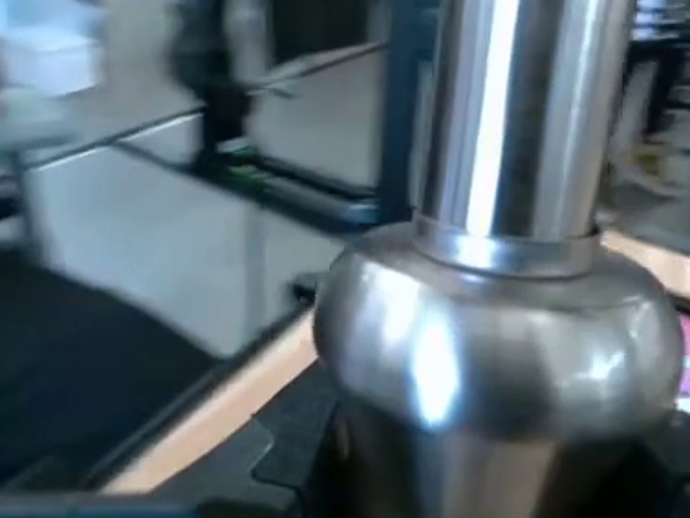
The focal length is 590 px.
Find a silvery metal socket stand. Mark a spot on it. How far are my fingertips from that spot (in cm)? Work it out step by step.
Where the fingertips would meet: at (443, 374), depth ≈ 10.9 cm
Silvery metal socket stand: at (500, 345), depth ≈ 6.1 cm
Forward = object depth - fingertip depth = 6.1 - 10.9 = -4.8 cm
Right of the fingertips ≈ 0.1 cm
Down from the fingertips ≈ -1.1 cm
Distance = √(forward² + right² + down²) = √((-4.8)² + 0.1² + (-1.1)²) = 4.9 cm
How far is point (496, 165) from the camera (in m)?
0.062
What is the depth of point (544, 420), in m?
0.061
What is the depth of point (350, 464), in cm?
7.4
